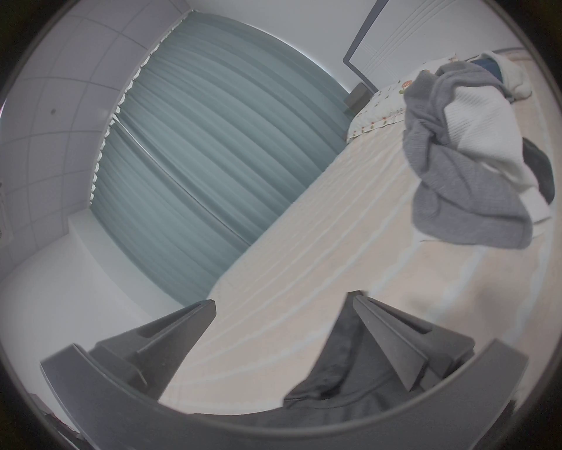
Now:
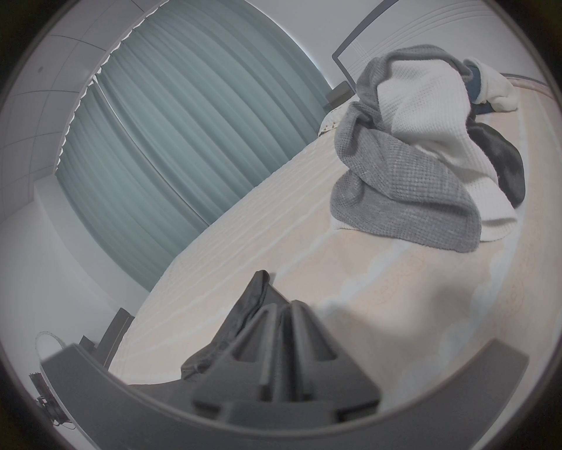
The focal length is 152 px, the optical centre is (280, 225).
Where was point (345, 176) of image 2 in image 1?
[420, 190]
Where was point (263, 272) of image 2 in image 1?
[358, 292]
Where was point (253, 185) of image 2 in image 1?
[289, 200]
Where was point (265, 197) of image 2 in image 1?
[313, 212]
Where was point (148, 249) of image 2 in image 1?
[191, 272]
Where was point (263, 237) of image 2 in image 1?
[334, 255]
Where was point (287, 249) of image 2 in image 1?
[373, 266]
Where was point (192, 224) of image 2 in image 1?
[233, 245]
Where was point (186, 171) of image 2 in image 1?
[221, 194]
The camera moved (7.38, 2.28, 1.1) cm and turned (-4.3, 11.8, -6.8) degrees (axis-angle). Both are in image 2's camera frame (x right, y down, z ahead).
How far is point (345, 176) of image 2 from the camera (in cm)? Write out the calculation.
In image 1: (420, 190)
Lens distortion: too large to triangulate
Estimated depth ≈ 17.4 cm
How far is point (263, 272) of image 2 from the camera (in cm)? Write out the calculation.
In image 1: (358, 292)
Lens distortion: too large to triangulate
Estimated depth ≈ 18.6 cm
